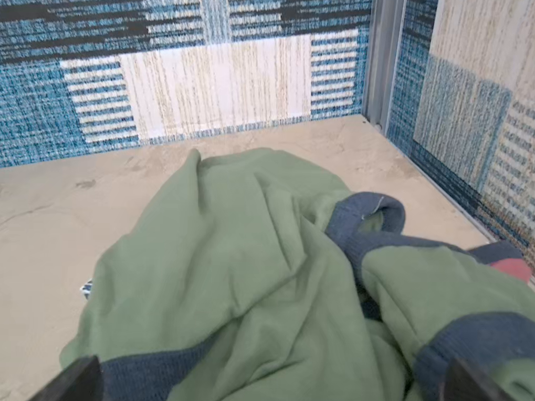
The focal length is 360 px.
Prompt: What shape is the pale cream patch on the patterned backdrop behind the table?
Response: Roughly rectangular

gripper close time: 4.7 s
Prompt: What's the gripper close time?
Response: 4.7 s

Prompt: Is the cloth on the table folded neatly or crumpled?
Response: Crumpled in a heap

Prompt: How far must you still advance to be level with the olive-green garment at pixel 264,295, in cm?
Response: Still 5.0 cm.

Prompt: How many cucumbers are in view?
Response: There are no cucumbers in view.

